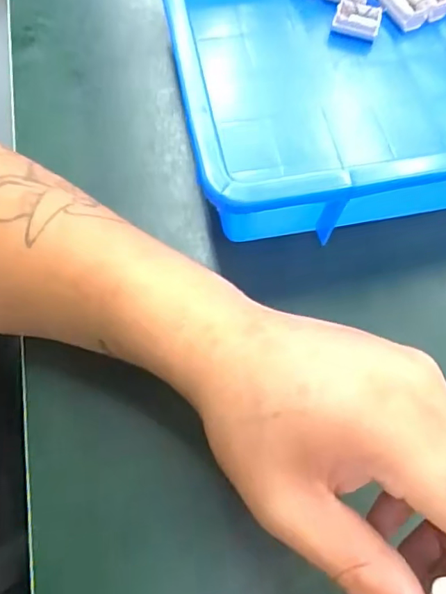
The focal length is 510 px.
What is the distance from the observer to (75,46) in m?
0.389

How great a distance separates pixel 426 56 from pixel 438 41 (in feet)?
0.063

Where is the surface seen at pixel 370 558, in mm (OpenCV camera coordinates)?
(49, 85, 177)

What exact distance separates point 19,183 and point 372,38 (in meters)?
0.277

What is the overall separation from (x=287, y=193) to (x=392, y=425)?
0.121 metres

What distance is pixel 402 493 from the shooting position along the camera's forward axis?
6.48 inches

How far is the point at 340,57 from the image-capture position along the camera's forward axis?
14.56 inches

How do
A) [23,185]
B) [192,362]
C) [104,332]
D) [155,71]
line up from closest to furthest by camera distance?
[192,362]
[104,332]
[23,185]
[155,71]

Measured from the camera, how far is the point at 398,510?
220mm

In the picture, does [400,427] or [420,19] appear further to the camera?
[420,19]

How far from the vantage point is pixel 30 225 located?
247 millimetres

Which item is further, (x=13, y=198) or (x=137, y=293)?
(x=13, y=198)

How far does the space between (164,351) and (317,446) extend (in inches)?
2.87

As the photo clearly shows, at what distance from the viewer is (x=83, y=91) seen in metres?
0.379

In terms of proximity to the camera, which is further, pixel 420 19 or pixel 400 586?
pixel 420 19

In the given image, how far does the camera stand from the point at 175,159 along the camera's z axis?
35.3 centimetres

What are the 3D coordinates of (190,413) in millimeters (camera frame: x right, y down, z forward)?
(-21, 72, 327)

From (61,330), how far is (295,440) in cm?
14.1

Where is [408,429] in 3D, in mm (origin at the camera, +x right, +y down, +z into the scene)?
(56, 40, 160)

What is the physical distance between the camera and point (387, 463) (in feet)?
0.533

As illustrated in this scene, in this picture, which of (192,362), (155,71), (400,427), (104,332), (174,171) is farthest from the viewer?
(155,71)

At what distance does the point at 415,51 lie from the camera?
1.210 feet

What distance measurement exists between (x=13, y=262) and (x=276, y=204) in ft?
0.423
